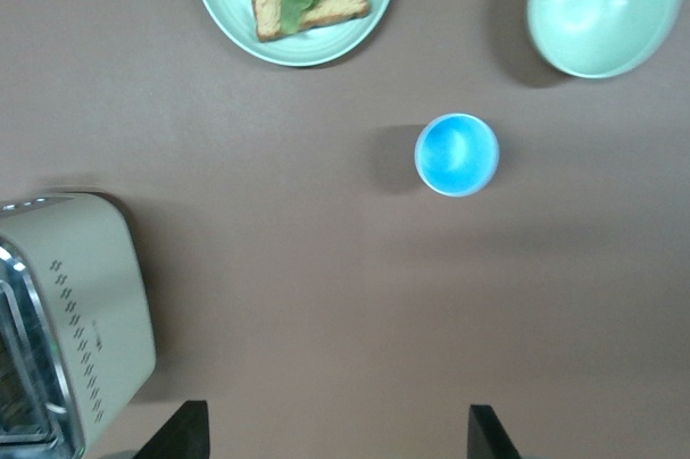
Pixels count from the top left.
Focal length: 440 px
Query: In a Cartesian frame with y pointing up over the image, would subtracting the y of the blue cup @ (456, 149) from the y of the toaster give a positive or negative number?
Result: negative
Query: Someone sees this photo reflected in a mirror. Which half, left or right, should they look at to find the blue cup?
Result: left
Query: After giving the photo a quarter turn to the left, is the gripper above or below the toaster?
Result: above
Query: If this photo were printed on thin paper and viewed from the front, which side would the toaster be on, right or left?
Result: left
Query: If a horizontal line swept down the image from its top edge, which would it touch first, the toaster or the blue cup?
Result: the blue cup
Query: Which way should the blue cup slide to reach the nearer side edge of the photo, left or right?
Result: right
